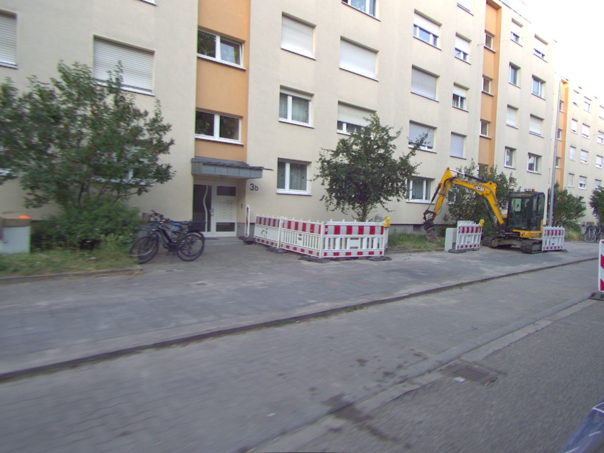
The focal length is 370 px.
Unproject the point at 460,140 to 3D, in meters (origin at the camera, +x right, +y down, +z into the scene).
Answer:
(9.52, -5.00, 22.46)

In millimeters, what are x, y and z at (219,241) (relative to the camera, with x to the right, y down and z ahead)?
(-2858, 500, 13077)

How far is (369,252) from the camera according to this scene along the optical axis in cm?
1102

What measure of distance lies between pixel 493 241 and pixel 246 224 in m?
11.0

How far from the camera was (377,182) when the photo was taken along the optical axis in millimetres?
13149

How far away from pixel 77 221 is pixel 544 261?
13.9 meters

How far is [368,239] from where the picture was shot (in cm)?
1431

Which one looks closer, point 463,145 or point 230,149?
point 230,149

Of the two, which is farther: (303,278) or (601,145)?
(601,145)

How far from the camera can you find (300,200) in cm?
1557

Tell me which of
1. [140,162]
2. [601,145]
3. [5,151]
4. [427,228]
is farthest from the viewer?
[601,145]

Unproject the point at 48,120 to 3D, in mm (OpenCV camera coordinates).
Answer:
(-5936, -2385, 8787)

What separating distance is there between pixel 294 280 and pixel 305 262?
233cm

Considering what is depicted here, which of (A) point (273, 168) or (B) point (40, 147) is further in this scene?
(A) point (273, 168)

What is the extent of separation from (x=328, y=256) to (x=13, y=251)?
7422mm

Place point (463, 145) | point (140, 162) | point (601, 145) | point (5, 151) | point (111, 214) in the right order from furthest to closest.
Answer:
point (601, 145), point (463, 145), point (140, 162), point (111, 214), point (5, 151)

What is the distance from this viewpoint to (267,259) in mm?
10107

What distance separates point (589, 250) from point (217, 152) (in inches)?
680

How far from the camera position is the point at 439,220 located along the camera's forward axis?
21.3 meters

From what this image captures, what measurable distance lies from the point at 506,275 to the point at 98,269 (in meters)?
9.47

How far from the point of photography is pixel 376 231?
11073 mm

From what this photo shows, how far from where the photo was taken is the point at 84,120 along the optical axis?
28.3 feet

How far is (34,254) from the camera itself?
298 inches
